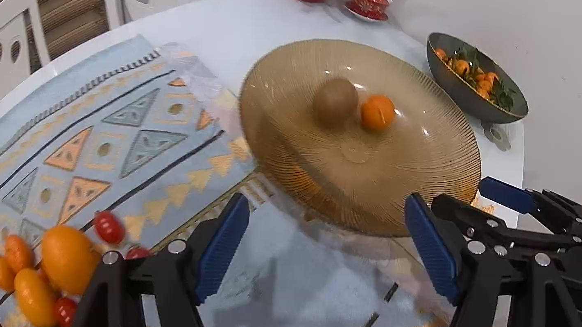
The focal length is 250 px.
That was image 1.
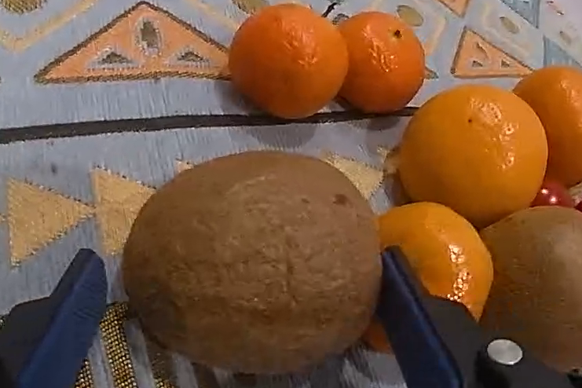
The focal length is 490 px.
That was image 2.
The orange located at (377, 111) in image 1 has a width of 4.4 cm.
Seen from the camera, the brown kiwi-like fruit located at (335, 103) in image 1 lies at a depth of 30.0 cm.
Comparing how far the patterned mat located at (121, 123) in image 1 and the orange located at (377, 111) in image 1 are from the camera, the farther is the orange.
